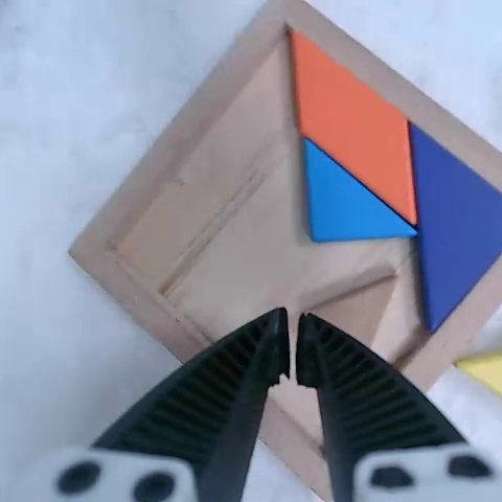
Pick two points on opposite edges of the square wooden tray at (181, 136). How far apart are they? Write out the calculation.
Actual span ≈ 12.6 cm
Edge pixels: (172, 121), (464, 354)
Apparent span = √((464 - 172)² + (354 - 121)²) = 374 px
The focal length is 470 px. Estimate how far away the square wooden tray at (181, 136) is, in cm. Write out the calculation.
Distance = focal length · actual span / apparent span = 470 · 12.6 / 374 = 15.8 cm
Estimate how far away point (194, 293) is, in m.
0.17
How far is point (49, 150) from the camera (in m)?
0.17
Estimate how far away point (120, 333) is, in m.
0.17
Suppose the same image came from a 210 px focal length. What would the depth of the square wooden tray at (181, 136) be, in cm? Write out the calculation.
Distance = focal length · actual span / apparent span = 210 · 12.6 / 374 = 7.1 cm
